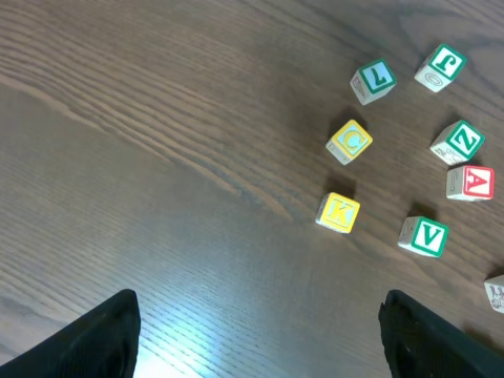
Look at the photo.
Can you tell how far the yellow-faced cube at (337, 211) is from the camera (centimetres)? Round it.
32

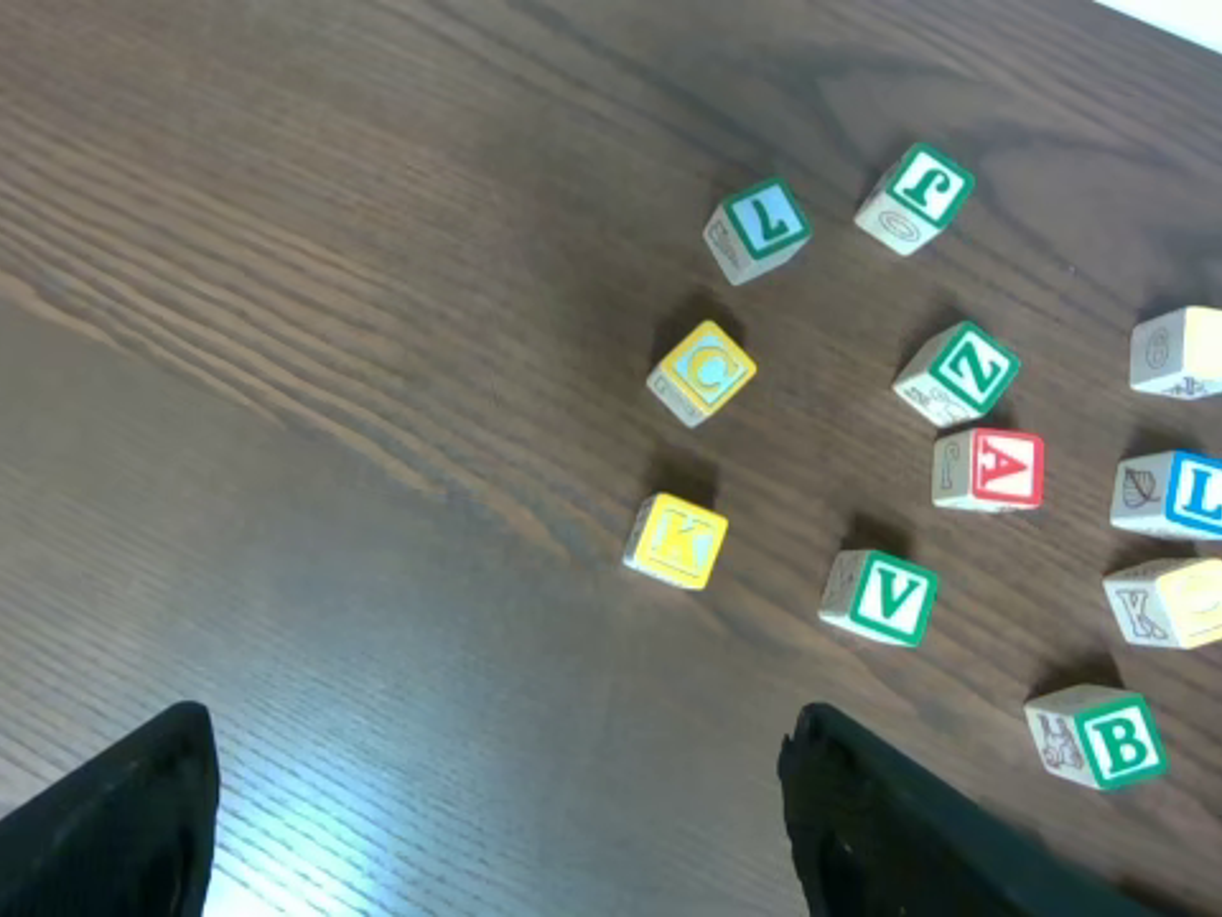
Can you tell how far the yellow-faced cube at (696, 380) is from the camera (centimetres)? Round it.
34

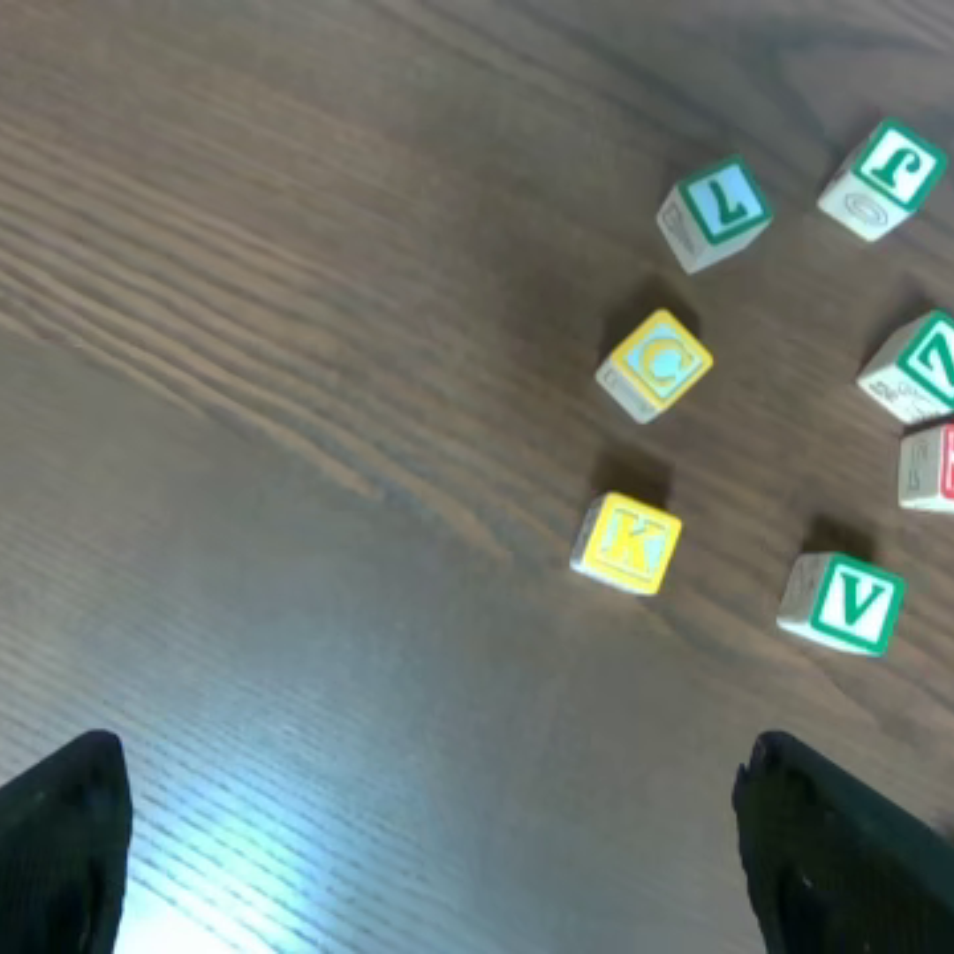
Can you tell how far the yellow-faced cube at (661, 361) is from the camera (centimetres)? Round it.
33

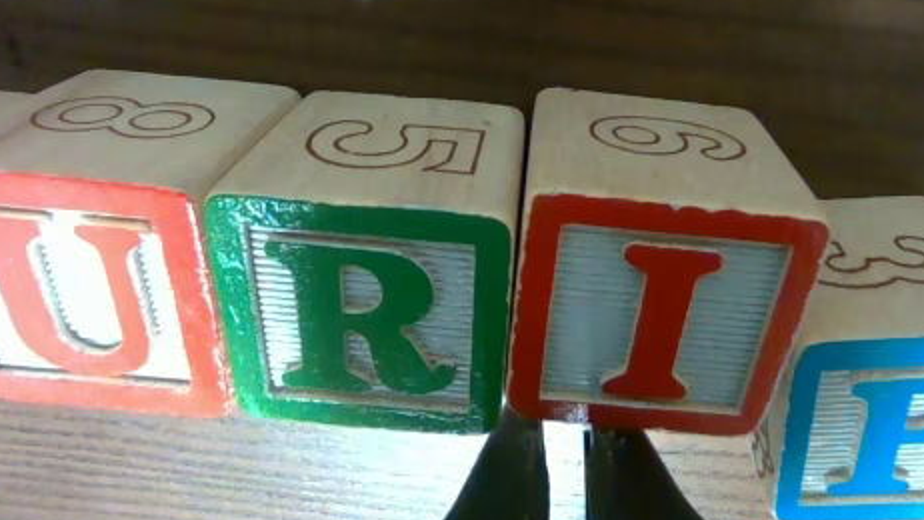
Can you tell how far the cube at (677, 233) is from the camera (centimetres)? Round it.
6

